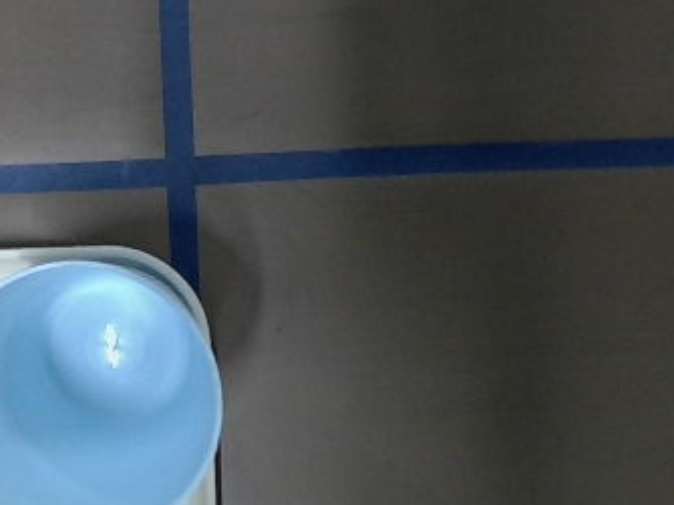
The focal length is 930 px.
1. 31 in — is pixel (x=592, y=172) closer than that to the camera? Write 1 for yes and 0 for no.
1
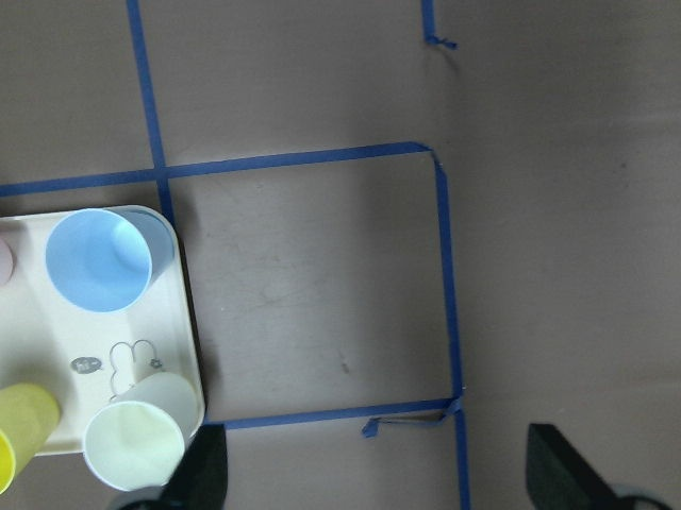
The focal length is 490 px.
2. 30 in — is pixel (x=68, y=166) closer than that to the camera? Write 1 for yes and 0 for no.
1
